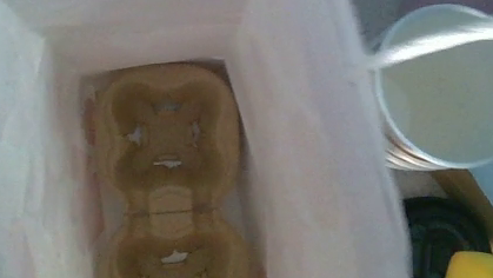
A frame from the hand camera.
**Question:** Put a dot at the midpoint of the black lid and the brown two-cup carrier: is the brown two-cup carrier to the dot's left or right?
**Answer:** left

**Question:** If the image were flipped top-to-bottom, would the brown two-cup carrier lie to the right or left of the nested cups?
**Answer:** left

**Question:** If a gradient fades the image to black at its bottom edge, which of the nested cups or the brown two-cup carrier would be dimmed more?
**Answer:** the brown two-cup carrier

